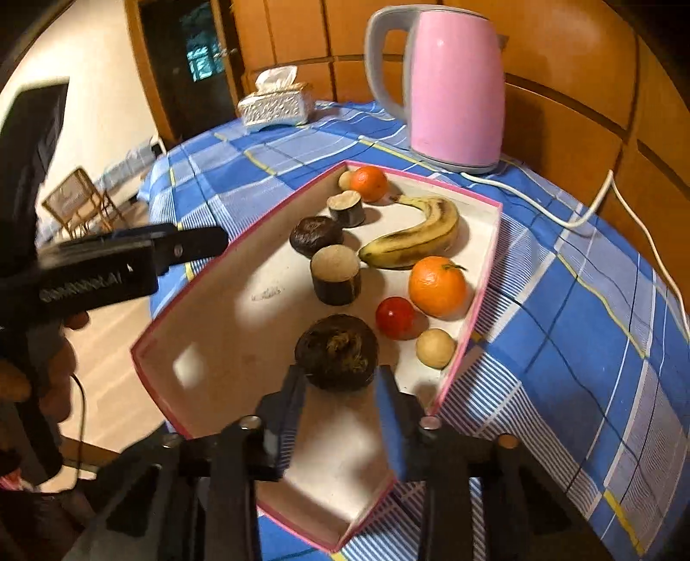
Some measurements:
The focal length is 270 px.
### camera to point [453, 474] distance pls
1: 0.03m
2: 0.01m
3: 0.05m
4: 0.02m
3: 0.05m

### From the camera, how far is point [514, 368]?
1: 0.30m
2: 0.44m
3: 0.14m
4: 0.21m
3: 0.14m

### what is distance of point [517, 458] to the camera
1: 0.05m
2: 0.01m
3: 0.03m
1: 0.05m

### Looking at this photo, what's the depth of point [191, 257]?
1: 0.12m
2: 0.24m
1: 0.12m

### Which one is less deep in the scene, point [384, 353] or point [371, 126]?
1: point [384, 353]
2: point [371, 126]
1: point [384, 353]

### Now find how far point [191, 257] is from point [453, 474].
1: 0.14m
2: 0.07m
1: 0.14m

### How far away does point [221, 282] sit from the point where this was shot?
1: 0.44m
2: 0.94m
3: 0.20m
3: 0.20m

